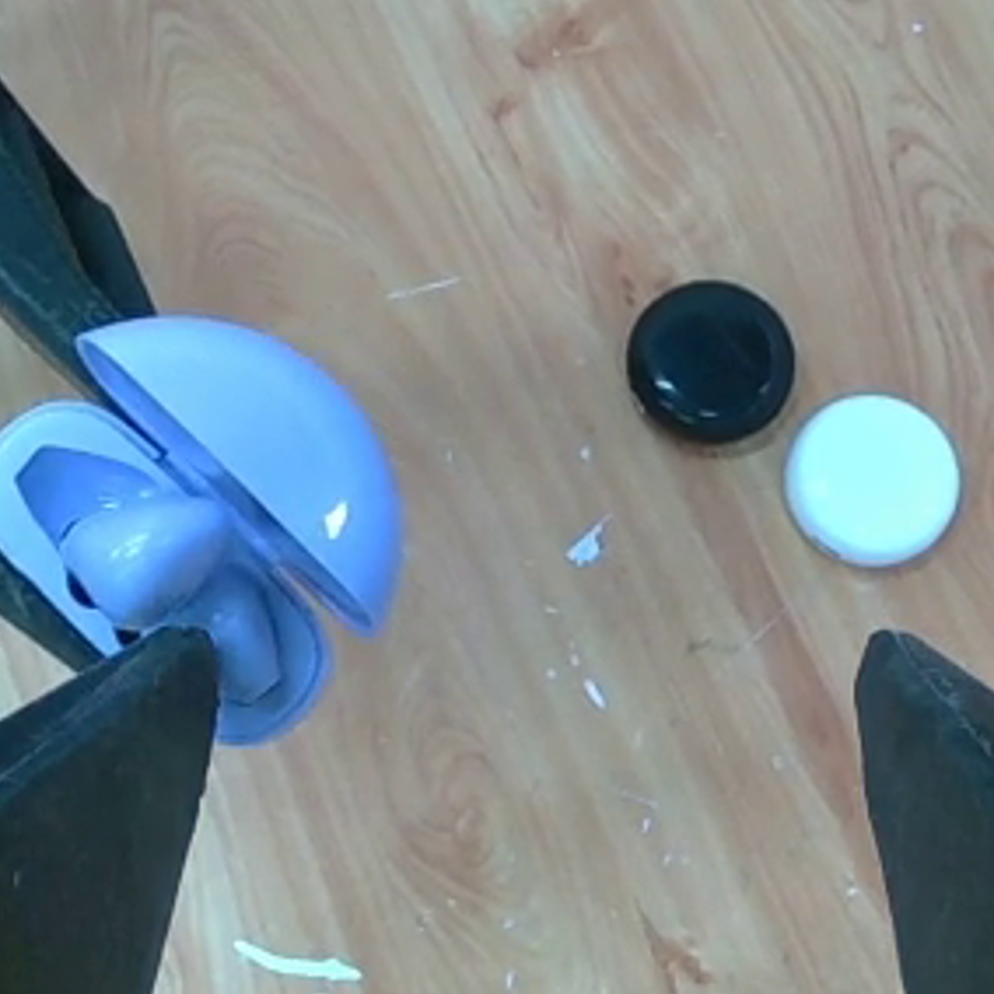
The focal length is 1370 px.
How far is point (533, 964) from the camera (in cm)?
36.2
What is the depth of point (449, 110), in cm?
43.1
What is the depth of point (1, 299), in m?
0.164
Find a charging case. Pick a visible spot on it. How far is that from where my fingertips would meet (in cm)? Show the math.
Where the fingertips would meet: pixel (532, 667), depth ≈ 14.9 cm
Charging case: pixel (225, 498), depth ≈ 15.2 cm
Ahead = object depth − fingertip depth = 15.2 − 14.9 = 0.3 cm
Right of the fingertips ≈ -3.5 cm
Down from the fingertips ≈ -1.8 cm
Distance = √(ahead² + right² + down²) = √(0.3² + (-3.5)² + (-1.8)²) = 3.9 cm
